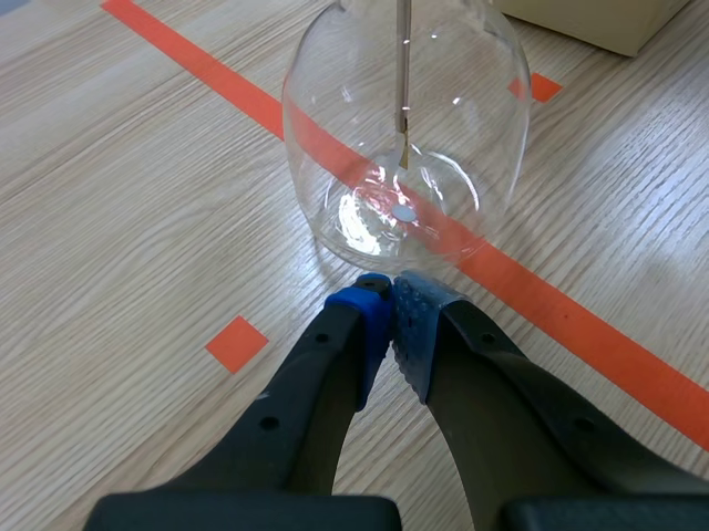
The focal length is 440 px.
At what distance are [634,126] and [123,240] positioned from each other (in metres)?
0.266

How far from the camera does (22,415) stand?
0.177m

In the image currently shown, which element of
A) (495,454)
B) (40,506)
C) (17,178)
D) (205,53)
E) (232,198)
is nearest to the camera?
(495,454)

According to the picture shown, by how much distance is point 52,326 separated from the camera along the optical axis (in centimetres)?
19.6

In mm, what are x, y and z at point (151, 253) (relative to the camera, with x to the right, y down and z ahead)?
(-101, -10, 211)

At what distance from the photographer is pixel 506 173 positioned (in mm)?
213

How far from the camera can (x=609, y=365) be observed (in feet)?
0.533

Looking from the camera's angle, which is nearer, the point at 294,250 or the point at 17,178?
the point at 294,250

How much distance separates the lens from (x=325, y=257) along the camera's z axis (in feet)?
0.655

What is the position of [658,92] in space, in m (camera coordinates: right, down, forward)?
(0.161, -0.098, 0.231)

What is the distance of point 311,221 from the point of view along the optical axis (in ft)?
0.690

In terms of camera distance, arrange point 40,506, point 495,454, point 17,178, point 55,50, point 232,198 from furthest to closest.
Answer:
point 55,50 > point 17,178 > point 232,198 > point 40,506 > point 495,454

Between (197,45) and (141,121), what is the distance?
0.251 ft

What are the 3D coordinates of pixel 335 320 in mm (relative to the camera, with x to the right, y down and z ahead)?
(-5, 10, 100)

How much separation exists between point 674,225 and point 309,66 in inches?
6.65

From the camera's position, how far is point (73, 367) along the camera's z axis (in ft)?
0.607

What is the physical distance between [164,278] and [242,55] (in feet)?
0.556

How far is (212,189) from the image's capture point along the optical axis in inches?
8.98

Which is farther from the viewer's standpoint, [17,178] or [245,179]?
[17,178]

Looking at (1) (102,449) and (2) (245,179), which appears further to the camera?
(2) (245,179)

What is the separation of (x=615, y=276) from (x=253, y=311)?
154 mm

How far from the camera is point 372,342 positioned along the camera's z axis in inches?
4.51

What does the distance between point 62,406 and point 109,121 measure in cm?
17.7
